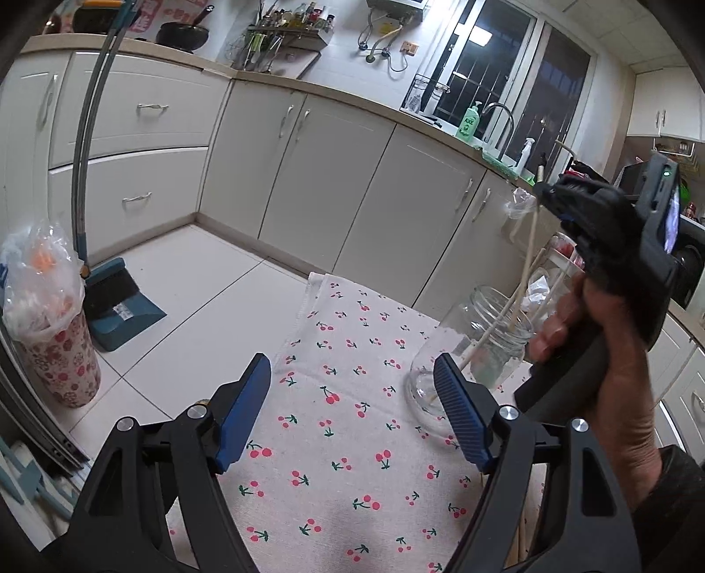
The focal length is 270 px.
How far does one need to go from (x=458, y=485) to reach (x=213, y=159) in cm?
134.5

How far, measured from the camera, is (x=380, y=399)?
0.740 ft

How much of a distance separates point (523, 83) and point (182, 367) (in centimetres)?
219.1

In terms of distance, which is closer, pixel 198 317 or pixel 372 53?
pixel 198 317

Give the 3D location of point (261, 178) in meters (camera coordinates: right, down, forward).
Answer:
(-0.374, -0.454, 1.035)

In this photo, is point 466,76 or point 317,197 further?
point 466,76

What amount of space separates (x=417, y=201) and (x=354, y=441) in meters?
0.923

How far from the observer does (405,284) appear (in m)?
1.117

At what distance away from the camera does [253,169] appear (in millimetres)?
1021

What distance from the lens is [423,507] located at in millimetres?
144

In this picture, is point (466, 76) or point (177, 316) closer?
point (177, 316)

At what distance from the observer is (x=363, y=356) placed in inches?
10.42

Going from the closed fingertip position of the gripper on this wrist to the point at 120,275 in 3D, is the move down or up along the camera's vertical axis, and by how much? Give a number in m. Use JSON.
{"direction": "up", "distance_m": 0.063}

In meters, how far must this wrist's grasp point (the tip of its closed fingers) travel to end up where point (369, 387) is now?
0.118

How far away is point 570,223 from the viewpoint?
0.612ft

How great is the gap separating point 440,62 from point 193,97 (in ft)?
4.525

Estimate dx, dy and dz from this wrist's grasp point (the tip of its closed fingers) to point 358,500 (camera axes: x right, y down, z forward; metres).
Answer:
(0.005, 0.104, 0.007)

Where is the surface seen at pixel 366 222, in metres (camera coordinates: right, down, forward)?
(0.060, -0.249, 1.037)

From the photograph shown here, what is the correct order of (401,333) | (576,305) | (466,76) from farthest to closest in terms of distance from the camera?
(466,76) > (401,333) > (576,305)

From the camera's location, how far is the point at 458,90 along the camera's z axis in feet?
4.009

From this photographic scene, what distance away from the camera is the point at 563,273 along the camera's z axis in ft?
2.309

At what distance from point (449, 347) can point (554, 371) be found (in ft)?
0.327

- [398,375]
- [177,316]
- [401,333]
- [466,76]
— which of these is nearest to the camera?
[398,375]

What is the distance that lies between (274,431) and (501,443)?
0.146 meters

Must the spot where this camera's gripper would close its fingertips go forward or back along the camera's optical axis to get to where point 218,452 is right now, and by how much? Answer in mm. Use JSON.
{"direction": "back", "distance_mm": 71}

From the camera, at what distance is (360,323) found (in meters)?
0.310

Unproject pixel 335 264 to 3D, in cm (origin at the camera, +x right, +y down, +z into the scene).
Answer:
(-6.5, -9.7, 114.7)
